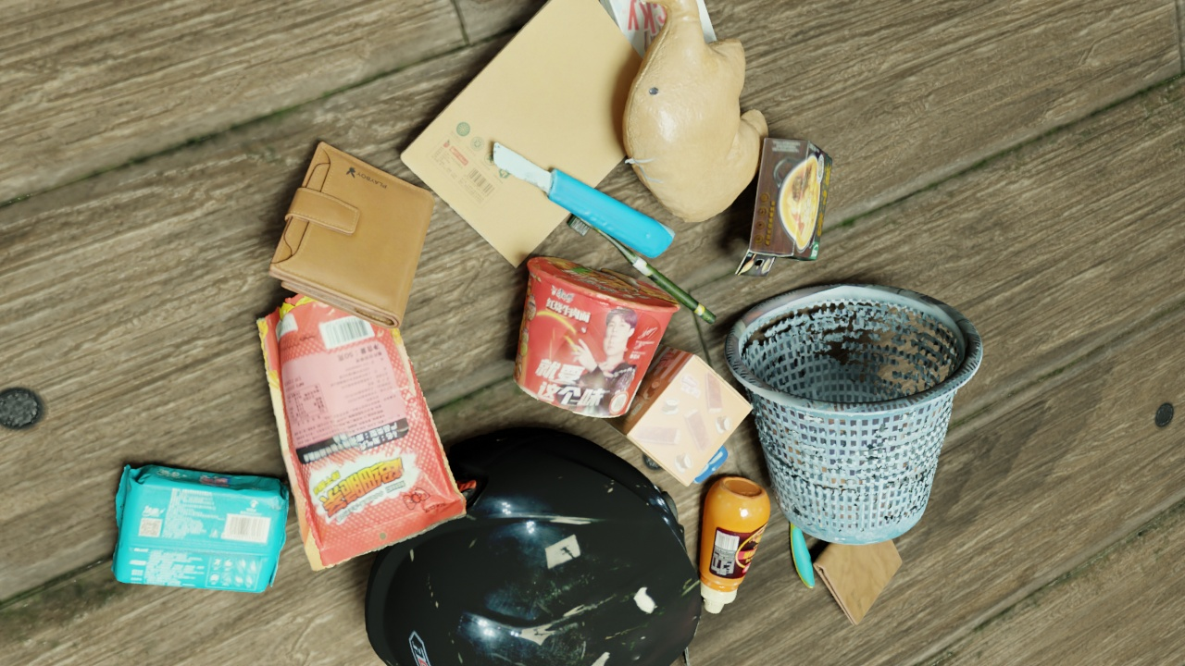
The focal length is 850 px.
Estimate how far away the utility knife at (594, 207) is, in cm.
75.6
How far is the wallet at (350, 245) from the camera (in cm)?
67.1
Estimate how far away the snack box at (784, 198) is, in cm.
80.0
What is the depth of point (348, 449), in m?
0.633
